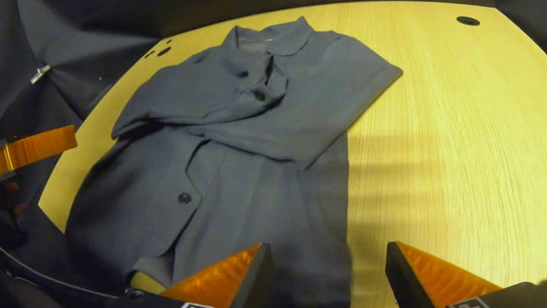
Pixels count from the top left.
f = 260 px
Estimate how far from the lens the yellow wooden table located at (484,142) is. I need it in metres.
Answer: About 0.209 meters.
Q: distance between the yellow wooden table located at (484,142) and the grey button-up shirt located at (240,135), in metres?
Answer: About 0.288 meters.
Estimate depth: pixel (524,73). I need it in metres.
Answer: About 0.237 meters.
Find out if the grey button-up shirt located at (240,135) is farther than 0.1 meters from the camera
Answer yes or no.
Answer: Yes.
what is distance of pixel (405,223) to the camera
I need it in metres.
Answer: About 0.197 meters.
